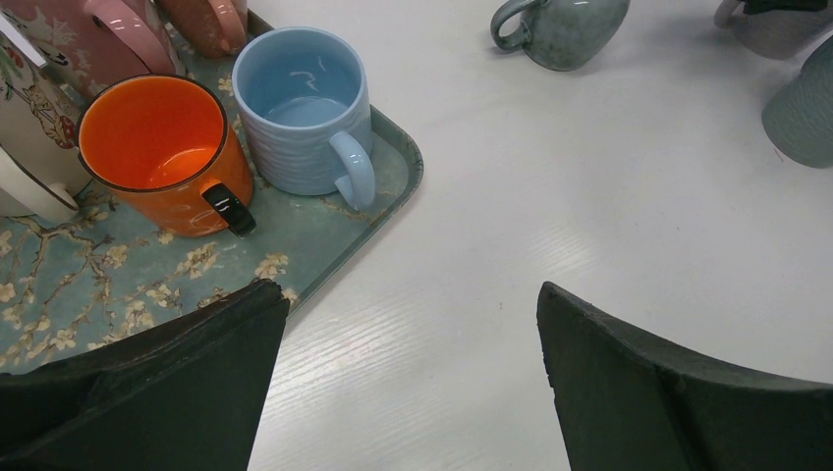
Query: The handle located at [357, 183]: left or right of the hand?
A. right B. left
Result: B.
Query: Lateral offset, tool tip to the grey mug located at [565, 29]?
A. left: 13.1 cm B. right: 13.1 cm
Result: B.
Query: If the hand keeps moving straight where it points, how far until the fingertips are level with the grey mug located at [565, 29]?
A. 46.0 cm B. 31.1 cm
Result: B.
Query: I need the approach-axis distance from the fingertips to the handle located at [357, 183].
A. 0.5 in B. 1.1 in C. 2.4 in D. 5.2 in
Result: D.
